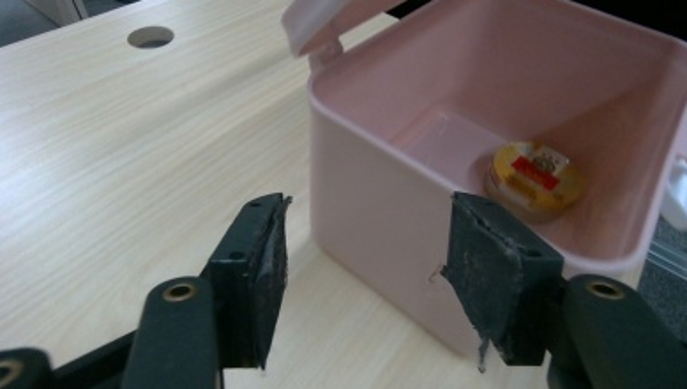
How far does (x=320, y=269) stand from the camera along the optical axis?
26.3 centimetres

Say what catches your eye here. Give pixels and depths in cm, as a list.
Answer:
- box (380,202): 19.3 cm
- red label (536,170): 30.7 cm

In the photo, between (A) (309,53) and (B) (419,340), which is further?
(B) (419,340)

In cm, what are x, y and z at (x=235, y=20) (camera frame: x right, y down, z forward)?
(-13.3, -21.5, 47.1)

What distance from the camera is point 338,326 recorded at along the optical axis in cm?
24.0

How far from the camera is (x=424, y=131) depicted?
0.358 meters

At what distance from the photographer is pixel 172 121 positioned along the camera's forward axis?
1.128 feet

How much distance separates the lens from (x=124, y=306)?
23.4 cm

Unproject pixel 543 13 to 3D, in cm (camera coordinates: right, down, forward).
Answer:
(14.7, -13.3, 28.2)

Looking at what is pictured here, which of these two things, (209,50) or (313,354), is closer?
(313,354)

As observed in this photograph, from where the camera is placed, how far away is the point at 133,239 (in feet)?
0.865

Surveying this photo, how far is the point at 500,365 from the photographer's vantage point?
0.766ft

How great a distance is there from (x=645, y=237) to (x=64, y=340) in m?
0.287

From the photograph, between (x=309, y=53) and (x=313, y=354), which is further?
(x=313, y=354)

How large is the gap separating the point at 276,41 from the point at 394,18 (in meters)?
0.172

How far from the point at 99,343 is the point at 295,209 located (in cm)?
14.9

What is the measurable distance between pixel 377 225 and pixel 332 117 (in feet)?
0.214

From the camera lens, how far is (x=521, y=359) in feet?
0.255
